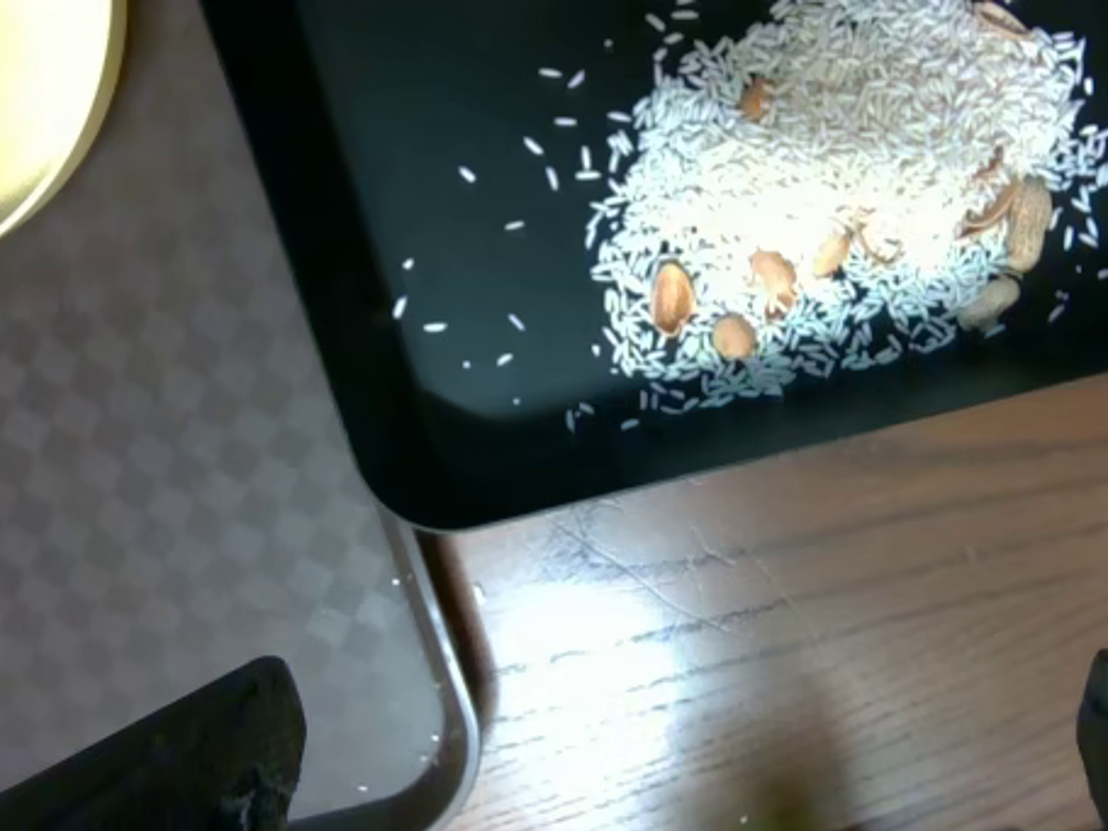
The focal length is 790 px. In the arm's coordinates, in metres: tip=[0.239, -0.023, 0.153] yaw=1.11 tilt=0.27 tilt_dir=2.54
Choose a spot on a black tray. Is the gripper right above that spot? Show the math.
Black tray: at (393, 93)
Going straight down, the gripper lands at: (658, 483)
Gap right in the image ≈ -0.078 m
Gap up in the image ≈ 0.111 m
Image right, in the arm's axes = (cos(yaw), sin(yaw)) = (cos(1.11), sin(1.11)) = (0.445, 0.896)
Image up, in the arm's axes = (-sin(yaw), cos(yaw)) = (-0.896, 0.445)
Move = gap right × image right + gap up × image up = -0.078 × (0.445, 0.896) + 0.111 × (-0.896, 0.445) = (-0.134, -0.020) m
New position = tip + move = (0.239, -0.023) + (-0.134, -0.020) = (0.105, -0.043) m
Length of the move = √((-0.134)² + (-0.020)²) = 0.135 m
Lined up (within 0.02 m)? 0.135 ≥ 0.02, so no
